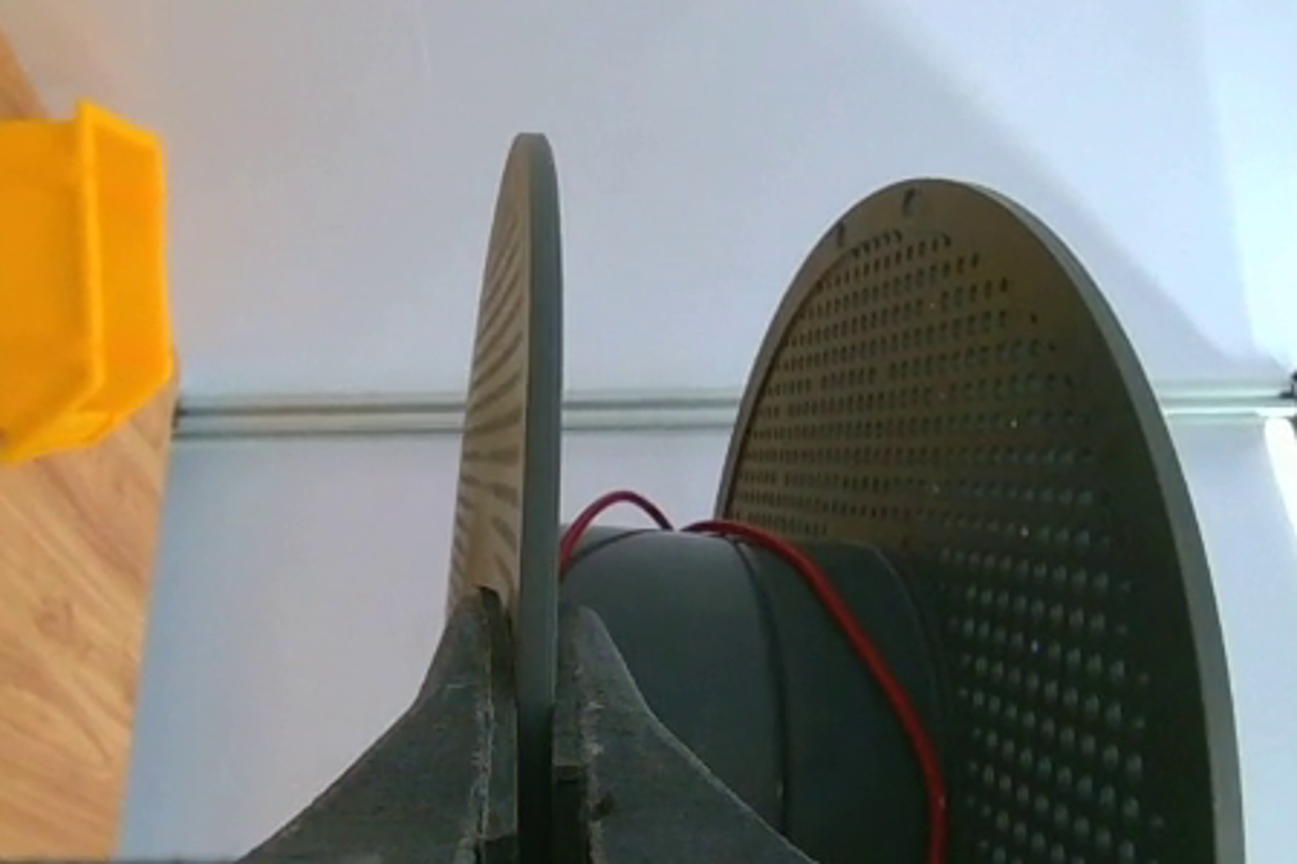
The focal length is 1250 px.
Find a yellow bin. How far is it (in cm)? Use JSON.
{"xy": [53, 180], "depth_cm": 61.5}
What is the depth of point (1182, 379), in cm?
107.5
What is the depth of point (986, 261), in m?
0.168
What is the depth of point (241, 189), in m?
0.829
